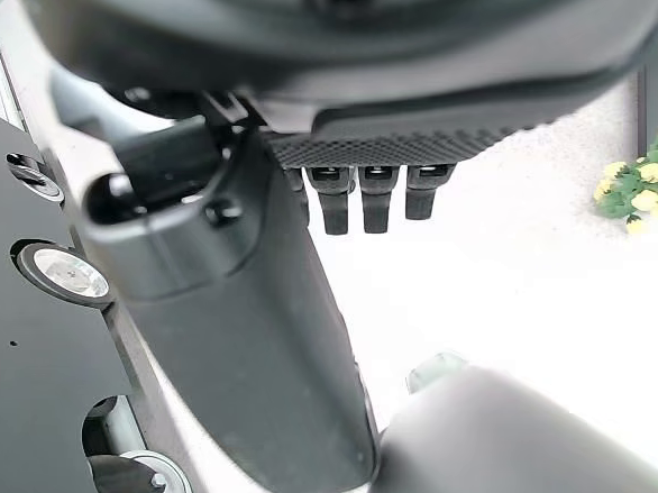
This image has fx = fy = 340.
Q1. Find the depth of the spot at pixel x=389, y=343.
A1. 45.3 centimeters

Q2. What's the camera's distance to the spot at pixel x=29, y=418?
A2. 41.2 centimeters

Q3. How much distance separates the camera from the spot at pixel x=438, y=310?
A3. 44.3 centimeters

